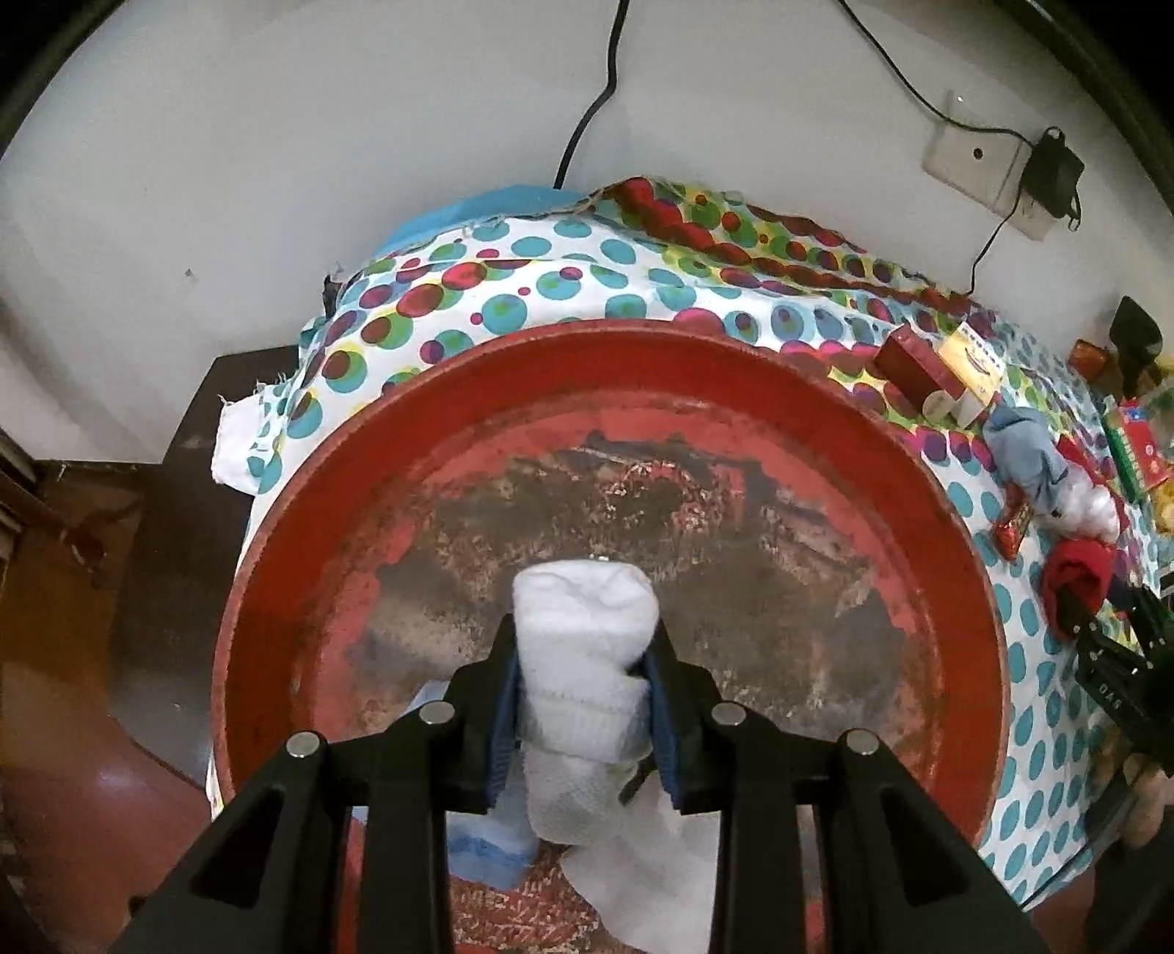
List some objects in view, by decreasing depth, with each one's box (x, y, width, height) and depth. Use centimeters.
1. white cloth: [211, 391, 52, 104], 38.6 cm
2. polka dot tablecloth: [248, 178, 867, 723], 25.9 cm
3. blue cloth: [374, 185, 212, 73], 25.6 cm
4. dark red box: [875, 325, 91, 98], 21.8 cm
5. large red round tray: [213, 321, 794, 629], 18.6 cm
6. blue cloth: [353, 681, 186, 211], 11.2 cm
7. white cloth: [514, 560, 145, 285], 10.8 cm

